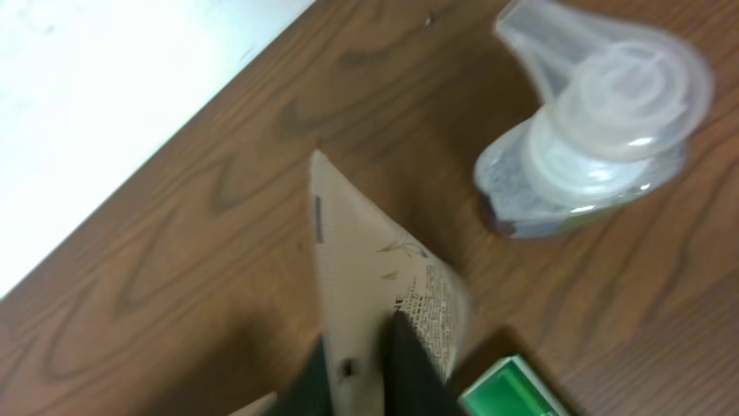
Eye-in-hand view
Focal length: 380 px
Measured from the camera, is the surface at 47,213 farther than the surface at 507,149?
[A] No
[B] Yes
[B] Yes
